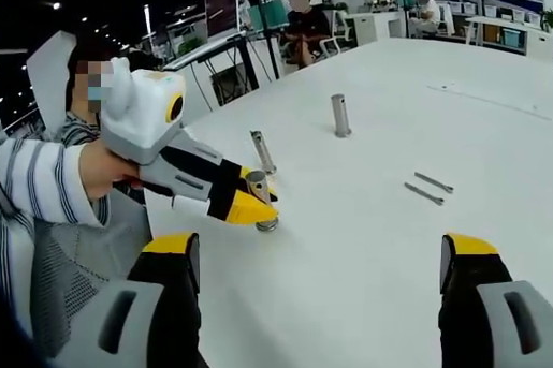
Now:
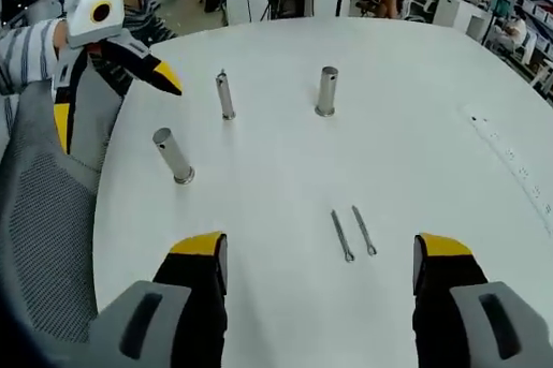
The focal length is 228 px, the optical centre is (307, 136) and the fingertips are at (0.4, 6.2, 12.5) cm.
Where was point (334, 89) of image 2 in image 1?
[345, 111]
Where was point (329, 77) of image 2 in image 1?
[340, 101]
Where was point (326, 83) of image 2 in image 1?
[339, 106]
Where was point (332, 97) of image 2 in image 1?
[346, 118]
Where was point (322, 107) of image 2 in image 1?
[341, 130]
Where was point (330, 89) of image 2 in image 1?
[343, 111]
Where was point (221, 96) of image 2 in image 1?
[261, 153]
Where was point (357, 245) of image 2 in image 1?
[437, 192]
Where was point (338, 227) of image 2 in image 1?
[416, 190]
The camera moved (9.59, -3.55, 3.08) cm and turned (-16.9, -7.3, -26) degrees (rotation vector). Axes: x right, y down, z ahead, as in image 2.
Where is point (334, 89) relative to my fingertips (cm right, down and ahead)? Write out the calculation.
Same point in image 1: (345, 111)
Lens distortion: small
Corrected for the turn = (345, 111) rotated by (16.9, 7.3, 26) degrees = (403, 68)
Disparity in x = 403 - 334 = 69 px
Pixels from centre = 403 - 307 = 96 px
Depth = (focal length · move right - pixels from centre · move ahead) / disparity = (228 · 9.59 - 96 · 3.08) / 69 = (2186.52 - 295.68) / 69 = 1890.84 / 69 = 27.4 cm
Right of the camera ≈ 3.3 cm
Down from the camera ≈ -5.8 cm
From the fingertips = (right, down, depth) - fingertips = (3.3, -5.8, 27.4) - (0.4, 6.2, 12.5) = (2.9, -12.0, 14.9) cm
Is that point where the fingertips would close? no
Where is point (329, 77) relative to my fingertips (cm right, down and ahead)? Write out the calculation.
Same point in image 1: (340, 101)
Lens distortion: small
Corrected for the turn = (340, 101) rotated by (16.9, 7.3, 26) degrees = (404, 55)
Disparity in x = 404 - 329 = 75 px
Pixels from centre = 404 - 307 = 97 px
Depth = (focal length · move right - pixels from centre · move ahead) / disparity = (228 · 9.59 - 97 · 3.08) / 75 = (2186.52 - 298.76) / 75 = 1887.76 / 75 = 25.2 cm
Right of the camera ≈ 2.4 cm
Down from the camera ≈ -6.7 cm
From the fingertips = (right, down, depth) - fingertips = (2.4, -6.7, 25.2) - (0.4, 6.2, 12.5) = (2.0, -12.9, 12.7) cm
Is that point where the fingertips would close? no
